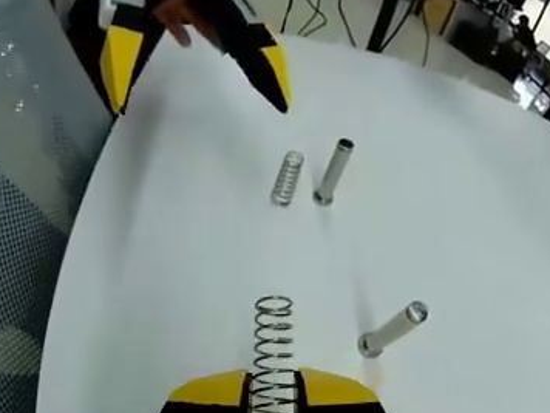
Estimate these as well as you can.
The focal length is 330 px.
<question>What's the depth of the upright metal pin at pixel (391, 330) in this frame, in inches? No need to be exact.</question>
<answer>6 in</answer>
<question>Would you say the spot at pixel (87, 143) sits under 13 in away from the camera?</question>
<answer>yes</answer>
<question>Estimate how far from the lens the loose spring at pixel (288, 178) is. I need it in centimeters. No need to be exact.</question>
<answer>26 cm</answer>
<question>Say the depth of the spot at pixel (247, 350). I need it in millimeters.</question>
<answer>173 mm</answer>
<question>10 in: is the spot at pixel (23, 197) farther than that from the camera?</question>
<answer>no</answer>
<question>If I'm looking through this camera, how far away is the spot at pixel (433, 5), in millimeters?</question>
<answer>3611 mm</answer>
